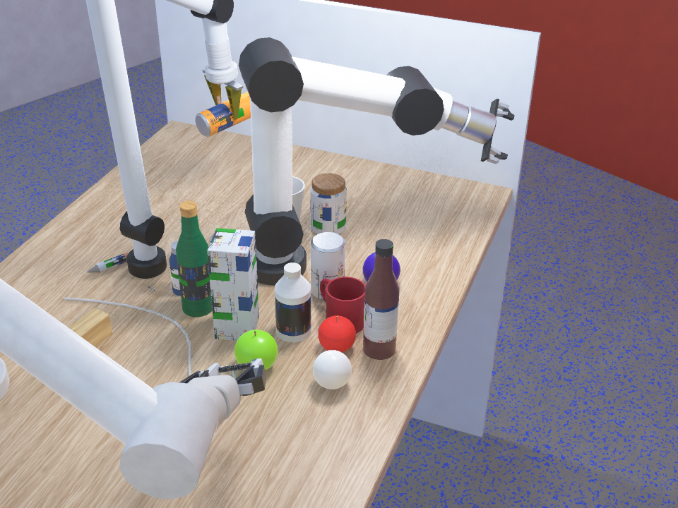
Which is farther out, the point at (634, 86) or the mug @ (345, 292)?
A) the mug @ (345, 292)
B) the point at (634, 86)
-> B
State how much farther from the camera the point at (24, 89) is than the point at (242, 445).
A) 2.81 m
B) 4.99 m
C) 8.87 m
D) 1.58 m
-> A
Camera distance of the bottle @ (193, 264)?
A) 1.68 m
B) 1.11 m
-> A
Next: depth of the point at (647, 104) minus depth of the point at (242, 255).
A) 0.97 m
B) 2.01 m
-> B
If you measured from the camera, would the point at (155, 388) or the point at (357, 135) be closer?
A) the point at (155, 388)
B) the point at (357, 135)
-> A
